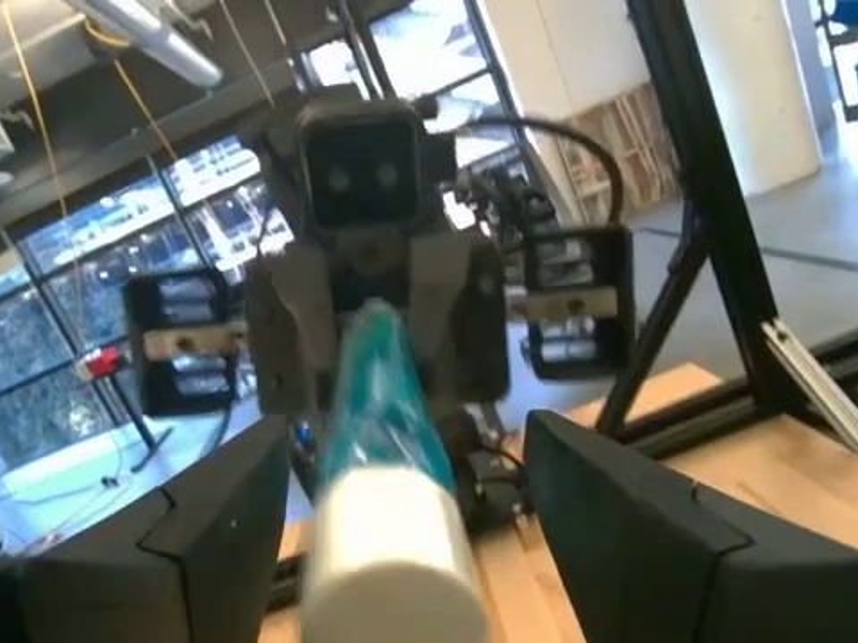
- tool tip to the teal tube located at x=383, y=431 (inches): 1
